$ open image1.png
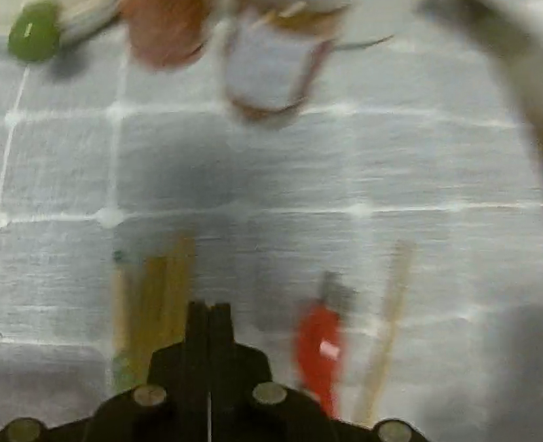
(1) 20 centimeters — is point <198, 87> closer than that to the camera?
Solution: no
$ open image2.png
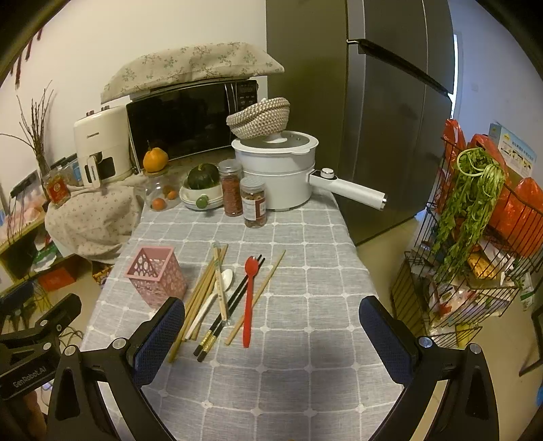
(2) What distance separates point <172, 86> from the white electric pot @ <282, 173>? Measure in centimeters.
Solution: 45.7 centimeters
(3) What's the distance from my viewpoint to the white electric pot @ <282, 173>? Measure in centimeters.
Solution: 48.2 centimeters
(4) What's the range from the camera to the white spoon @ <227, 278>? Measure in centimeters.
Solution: 38.7 centimeters
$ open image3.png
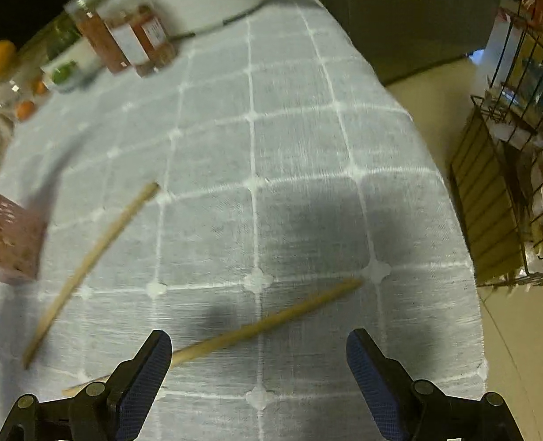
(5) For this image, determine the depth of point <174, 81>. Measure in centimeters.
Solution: 26.2 centimeters
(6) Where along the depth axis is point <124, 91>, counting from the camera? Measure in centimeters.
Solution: 28.0 centimeters
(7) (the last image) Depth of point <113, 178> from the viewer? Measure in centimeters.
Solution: 22.0 centimeters
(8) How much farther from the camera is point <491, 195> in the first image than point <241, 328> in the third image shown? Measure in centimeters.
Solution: 11.6 centimeters
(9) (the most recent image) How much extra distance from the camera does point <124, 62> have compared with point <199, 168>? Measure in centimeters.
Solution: 9.2 centimeters
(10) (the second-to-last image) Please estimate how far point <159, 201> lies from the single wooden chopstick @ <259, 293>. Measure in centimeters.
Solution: 44.5 centimeters
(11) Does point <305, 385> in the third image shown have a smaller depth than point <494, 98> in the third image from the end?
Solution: yes
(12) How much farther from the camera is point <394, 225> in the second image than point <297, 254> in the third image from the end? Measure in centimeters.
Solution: 78.6 centimeters
